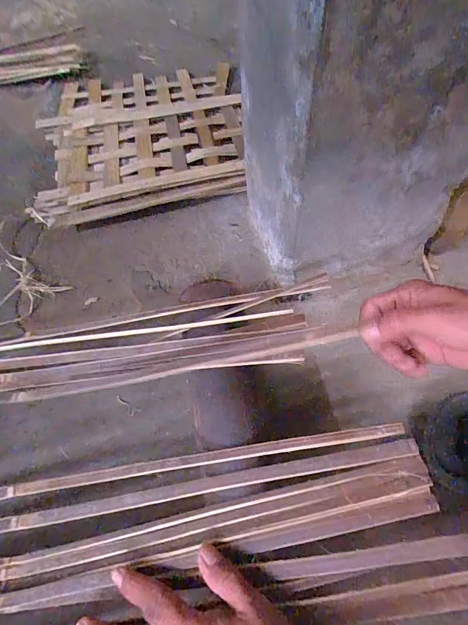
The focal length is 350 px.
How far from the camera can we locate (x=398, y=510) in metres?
0.26

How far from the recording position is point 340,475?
0.923ft

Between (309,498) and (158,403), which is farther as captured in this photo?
(158,403)

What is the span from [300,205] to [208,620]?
1.133 ft

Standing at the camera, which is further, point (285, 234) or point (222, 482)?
point (285, 234)

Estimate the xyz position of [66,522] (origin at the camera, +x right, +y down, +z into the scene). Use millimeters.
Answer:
(-145, 182, 305)

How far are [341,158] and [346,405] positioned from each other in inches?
10.52

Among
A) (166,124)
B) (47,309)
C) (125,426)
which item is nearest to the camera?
(125,426)

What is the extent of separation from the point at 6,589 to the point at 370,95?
491mm

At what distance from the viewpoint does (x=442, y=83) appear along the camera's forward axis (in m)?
0.29

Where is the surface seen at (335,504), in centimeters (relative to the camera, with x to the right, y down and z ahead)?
(7.8, 14.6, 26.9)

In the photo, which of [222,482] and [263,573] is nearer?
[263,573]

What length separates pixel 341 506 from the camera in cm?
26.7

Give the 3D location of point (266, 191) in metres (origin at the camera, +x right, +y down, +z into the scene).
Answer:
(0.041, -0.153, 0.445)

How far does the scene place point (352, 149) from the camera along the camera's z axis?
0.32m

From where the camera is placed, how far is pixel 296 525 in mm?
267

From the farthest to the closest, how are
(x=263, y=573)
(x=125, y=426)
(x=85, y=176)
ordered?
1. (x=85, y=176)
2. (x=125, y=426)
3. (x=263, y=573)

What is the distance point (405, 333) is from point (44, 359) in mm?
354

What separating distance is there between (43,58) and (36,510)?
95.1cm

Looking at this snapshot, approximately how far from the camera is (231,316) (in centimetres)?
37.2

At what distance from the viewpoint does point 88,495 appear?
31.6 centimetres

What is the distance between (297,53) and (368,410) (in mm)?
356

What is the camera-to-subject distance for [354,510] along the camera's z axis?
265 mm
